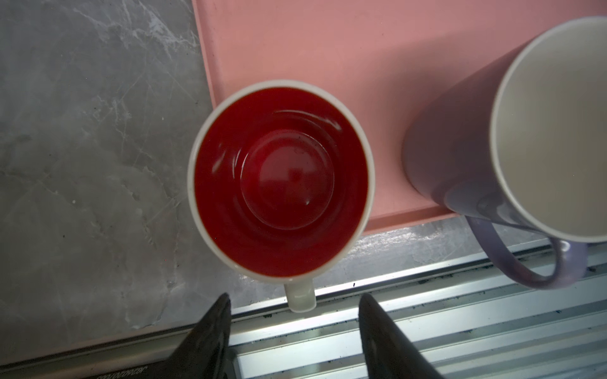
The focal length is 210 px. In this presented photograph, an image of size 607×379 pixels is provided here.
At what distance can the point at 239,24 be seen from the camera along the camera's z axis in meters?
0.173

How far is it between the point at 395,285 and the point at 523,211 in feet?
0.404

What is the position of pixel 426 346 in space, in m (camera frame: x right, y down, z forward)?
(0.115, 0.132, 0.187)

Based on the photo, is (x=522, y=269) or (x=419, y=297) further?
(x=419, y=297)

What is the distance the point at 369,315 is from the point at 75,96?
0.855 ft

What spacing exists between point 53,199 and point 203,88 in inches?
6.11

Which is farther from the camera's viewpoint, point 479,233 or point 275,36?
point 275,36

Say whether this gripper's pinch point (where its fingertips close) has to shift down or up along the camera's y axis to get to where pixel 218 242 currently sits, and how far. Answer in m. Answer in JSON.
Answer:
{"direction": "up", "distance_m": 0.026}

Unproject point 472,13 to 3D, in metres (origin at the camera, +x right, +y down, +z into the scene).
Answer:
(0.144, -0.130, 0.172)

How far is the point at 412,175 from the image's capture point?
0.537ft

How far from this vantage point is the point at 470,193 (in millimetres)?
110

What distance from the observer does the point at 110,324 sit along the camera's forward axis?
0.604 ft

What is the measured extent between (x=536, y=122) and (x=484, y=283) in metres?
0.154

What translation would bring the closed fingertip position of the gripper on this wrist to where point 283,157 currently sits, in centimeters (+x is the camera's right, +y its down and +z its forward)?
(-0.9, -7.1, 7.2)

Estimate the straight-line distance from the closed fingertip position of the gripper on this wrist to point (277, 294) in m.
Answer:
0.098

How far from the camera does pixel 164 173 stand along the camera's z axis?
0.180 m

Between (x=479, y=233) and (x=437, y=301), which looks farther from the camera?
(x=437, y=301)

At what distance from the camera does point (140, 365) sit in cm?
18.3

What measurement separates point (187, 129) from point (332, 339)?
0.686 feet

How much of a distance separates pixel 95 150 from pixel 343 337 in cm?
25.9

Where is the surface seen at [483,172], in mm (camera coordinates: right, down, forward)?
(85, -5, 96)

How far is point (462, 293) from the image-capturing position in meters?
0.186

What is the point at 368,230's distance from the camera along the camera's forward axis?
172mm

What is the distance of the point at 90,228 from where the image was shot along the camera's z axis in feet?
0.595

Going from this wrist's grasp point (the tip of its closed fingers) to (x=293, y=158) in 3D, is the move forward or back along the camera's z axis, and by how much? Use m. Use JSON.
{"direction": "forward", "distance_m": 0.072}
